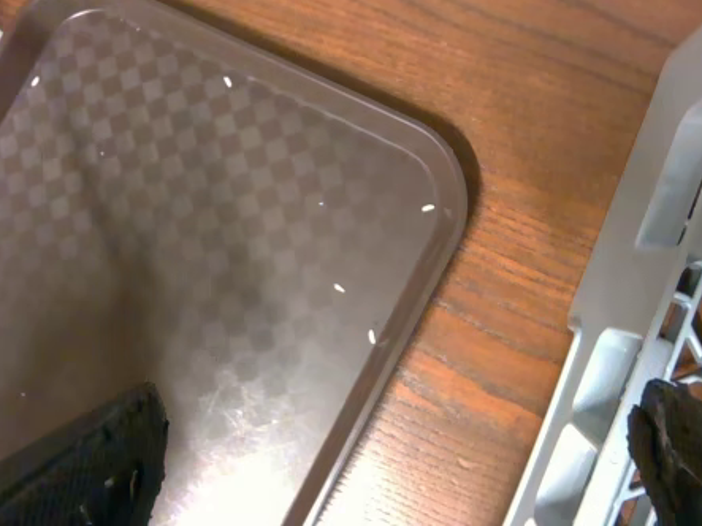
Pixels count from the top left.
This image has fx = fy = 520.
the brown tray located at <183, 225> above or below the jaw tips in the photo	above
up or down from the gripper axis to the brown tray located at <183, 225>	down
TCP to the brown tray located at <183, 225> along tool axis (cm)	19.7
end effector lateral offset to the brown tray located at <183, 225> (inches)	4.7 to the left
